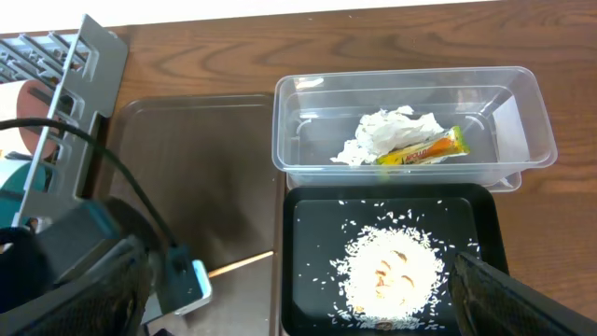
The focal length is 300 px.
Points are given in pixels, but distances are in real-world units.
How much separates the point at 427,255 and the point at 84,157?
532mm

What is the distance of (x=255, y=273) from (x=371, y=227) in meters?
0.172

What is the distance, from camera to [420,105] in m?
0.440

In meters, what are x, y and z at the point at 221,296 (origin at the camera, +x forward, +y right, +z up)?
(0.409, -0.101, -0.176)

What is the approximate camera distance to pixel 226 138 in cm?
49.1

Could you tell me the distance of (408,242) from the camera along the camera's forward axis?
0.406 meters

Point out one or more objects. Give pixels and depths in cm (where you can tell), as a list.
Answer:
- tissue (392, 131): 43.8 cm
- clear tub (308, 140)
- black tray (308, 232): 42.6 cm

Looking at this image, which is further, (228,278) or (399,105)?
(399,105)

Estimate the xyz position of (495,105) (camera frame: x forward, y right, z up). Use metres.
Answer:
(0.420, 0.280, 0.085)

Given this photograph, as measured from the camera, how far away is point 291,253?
417mm

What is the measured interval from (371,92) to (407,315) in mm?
293

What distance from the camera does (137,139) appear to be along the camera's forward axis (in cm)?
50.9

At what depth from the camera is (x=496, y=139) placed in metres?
0.424

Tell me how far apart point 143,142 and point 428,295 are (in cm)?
48.7

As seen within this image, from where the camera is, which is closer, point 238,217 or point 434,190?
point 434,190

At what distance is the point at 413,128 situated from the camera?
1.430 feet

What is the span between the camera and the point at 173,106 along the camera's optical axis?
52.3 cm

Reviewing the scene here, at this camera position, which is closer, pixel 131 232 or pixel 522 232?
pixel 131 232
